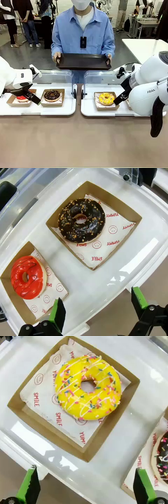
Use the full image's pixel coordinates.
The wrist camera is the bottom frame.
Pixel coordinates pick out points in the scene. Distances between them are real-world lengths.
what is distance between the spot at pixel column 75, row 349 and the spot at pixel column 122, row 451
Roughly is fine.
168 millimetres
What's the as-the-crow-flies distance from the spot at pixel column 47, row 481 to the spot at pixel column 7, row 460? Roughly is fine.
67 millimetres
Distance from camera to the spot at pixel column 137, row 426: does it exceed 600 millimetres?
No
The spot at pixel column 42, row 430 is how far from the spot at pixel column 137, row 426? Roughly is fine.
142 millimetres
